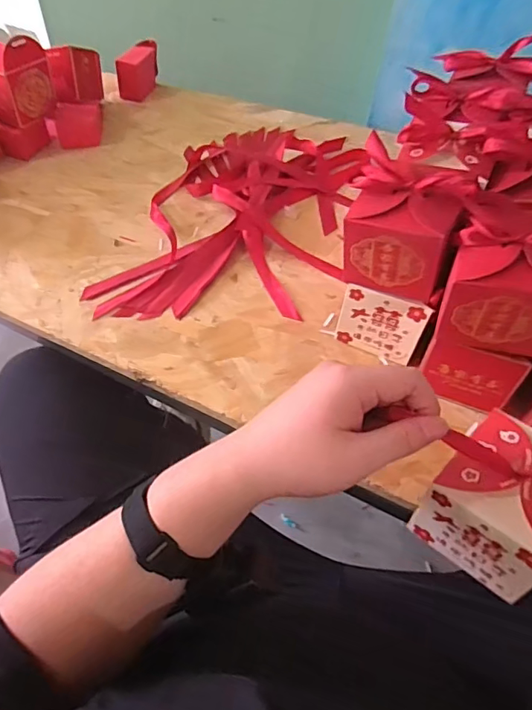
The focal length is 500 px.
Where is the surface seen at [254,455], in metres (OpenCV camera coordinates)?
(-0.010, 0.061, 0.299)

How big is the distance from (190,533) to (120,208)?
0.539 m

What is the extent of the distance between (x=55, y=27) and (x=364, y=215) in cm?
115.7

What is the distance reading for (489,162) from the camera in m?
0.474

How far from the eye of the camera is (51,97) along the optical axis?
29.81 inches

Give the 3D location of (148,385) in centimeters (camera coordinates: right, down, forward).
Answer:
(-13.1, 3.3, 52.3)

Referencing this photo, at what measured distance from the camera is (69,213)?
0.691 metres

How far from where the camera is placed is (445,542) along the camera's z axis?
394mm

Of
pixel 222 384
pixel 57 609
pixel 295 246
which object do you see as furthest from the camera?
pixel 295 246

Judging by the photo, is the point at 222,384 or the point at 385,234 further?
the point at 222,384

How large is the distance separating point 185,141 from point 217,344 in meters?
0.421

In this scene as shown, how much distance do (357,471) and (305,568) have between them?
23.7 cm

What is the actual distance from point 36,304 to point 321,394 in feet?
1.397

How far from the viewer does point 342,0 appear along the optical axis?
1070 mm

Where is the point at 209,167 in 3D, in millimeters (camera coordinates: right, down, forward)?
(-94, -289, 769)

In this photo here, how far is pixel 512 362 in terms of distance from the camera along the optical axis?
1.540 feet

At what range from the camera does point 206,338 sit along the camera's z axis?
0.561 metres

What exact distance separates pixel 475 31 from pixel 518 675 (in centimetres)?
77.9

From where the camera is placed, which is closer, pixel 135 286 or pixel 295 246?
pixel 135 286

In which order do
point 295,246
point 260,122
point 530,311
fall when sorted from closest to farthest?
point 530,311
point 295,246
point 260,122

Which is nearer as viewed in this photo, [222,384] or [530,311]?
[530,311]

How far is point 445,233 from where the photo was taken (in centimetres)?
41.9

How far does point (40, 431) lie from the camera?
0.565 metres
